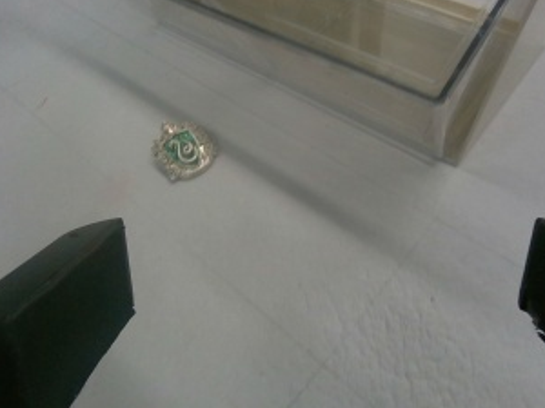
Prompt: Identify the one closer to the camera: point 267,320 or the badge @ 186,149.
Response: Point 267,320

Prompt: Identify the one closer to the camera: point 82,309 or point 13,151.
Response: Point 82,309

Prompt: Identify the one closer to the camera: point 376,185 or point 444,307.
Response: Point 444,307

